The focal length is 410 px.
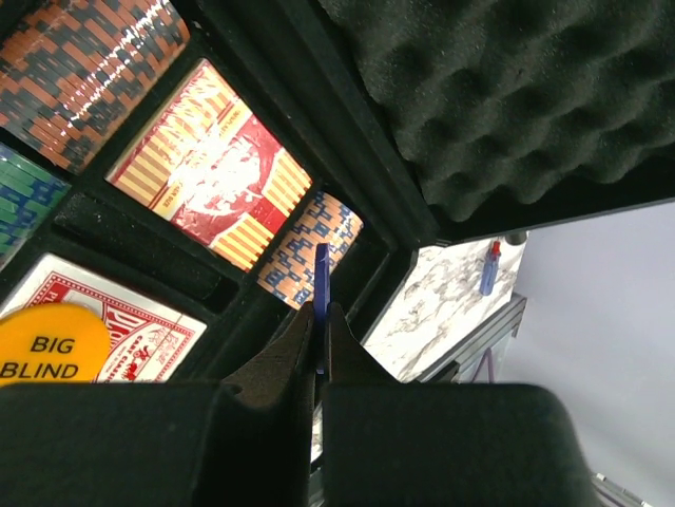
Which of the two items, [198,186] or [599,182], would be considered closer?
[198,186]

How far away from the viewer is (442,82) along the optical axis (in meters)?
0.21

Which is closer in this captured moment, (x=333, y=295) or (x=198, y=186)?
(x=198, y=186)

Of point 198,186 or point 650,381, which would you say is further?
point 650,381

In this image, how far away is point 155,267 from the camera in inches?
8.36

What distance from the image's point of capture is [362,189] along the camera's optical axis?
251 mm

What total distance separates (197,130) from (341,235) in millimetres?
101

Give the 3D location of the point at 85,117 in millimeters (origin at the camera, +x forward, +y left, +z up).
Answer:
(135, 84, 46)

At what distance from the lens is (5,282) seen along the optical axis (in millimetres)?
154

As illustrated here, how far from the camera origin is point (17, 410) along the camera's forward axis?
3.3 cm

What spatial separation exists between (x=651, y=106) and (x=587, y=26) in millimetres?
67

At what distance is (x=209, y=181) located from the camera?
19.5 cm

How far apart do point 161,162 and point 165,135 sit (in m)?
0.01

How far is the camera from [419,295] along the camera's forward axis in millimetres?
456

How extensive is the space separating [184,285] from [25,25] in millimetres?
134

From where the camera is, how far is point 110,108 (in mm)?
140

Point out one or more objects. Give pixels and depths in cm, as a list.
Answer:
- blue round button (322, 277): 13.6 cm

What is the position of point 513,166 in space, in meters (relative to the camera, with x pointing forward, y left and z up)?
(0.260, -0.109, 0.058)
